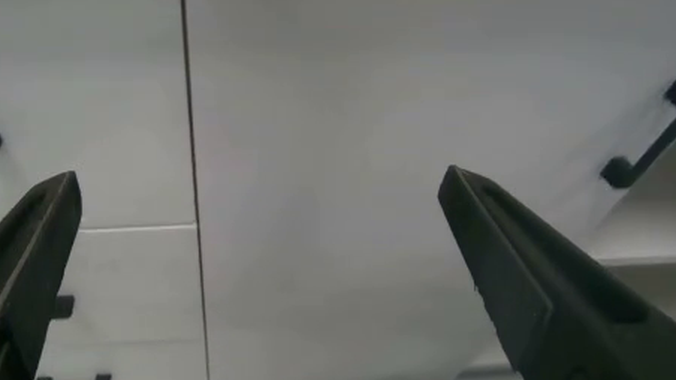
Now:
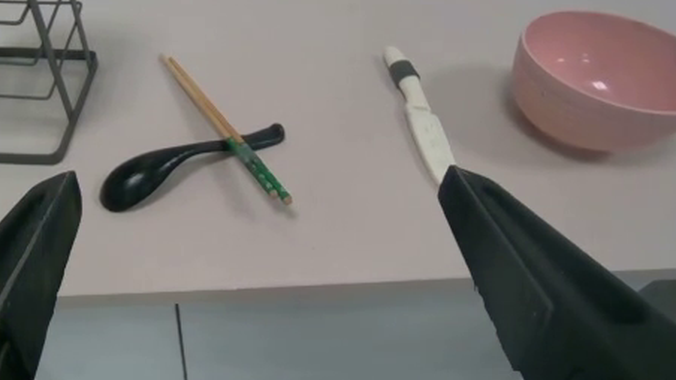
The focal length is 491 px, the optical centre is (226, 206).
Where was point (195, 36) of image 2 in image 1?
out of view
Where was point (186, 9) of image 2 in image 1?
out of view
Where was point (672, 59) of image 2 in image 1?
out of view
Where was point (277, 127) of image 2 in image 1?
out of view
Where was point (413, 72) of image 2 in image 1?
out of view
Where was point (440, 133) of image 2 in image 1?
out of view
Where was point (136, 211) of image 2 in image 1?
out of view
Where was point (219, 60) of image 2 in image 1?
out of view
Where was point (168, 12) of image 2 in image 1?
out of view
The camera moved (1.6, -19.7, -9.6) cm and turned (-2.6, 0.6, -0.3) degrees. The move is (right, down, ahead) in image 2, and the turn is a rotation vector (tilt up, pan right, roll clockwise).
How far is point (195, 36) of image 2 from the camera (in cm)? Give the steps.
Match in image 1: out of view, so can't triangulate
Estimated depth ≈ 50.1 cm
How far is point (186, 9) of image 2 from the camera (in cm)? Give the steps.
Match in image 1: out of view, so can't triangulate
Estimated depth ≈ 53.8 cm
